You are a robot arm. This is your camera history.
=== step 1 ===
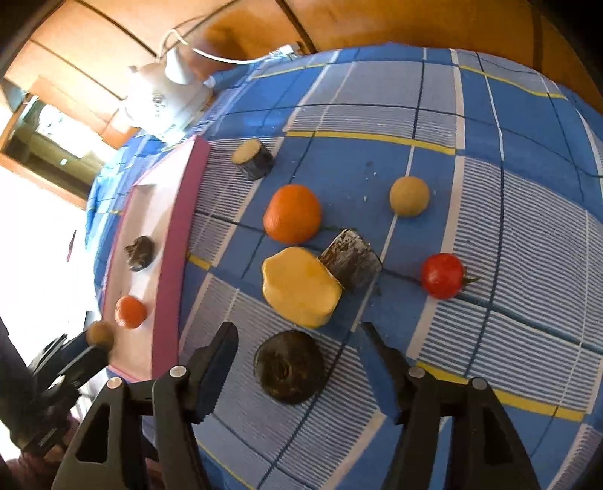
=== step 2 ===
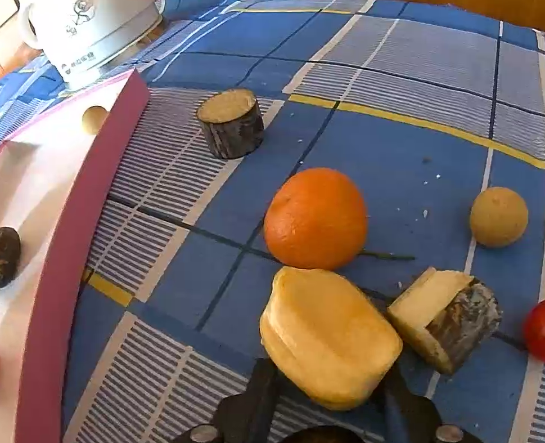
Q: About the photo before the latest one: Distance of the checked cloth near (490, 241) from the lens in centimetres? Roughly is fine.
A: ~11 centimetres
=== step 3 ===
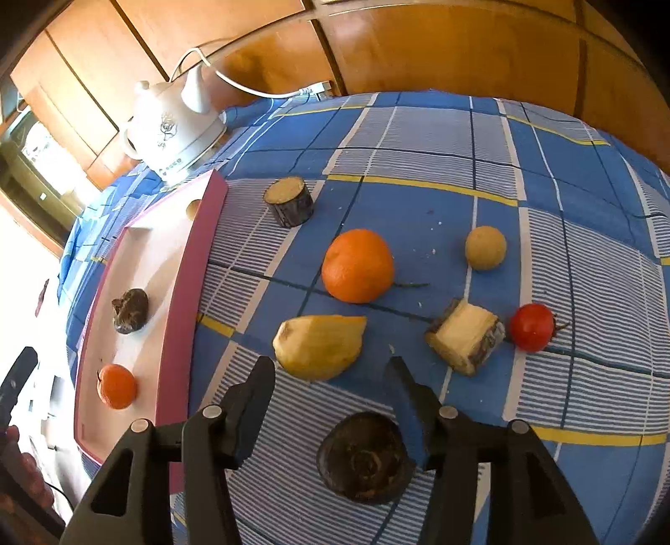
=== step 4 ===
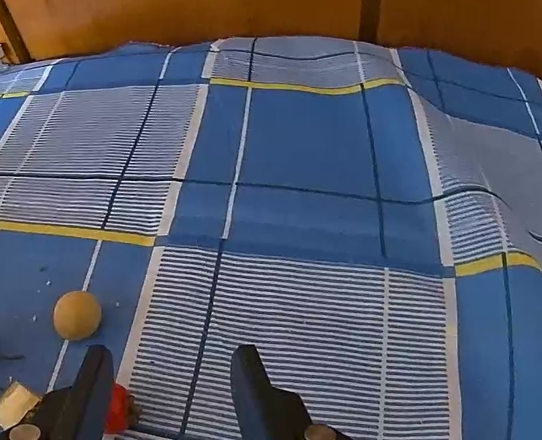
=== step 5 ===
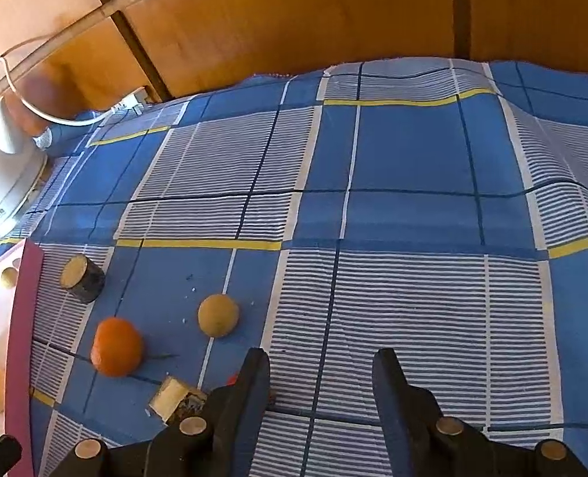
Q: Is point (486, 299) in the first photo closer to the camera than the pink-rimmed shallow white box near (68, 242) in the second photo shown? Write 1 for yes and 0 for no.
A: 1
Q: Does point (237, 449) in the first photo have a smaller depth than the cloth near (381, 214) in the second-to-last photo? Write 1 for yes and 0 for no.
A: 1
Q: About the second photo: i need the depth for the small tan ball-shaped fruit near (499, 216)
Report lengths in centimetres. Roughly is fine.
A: ~12 centimetres
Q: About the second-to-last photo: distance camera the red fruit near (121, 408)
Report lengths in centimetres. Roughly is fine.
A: ~16 centimetres
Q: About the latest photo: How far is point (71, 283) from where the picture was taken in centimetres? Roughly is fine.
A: ~25 centimetres
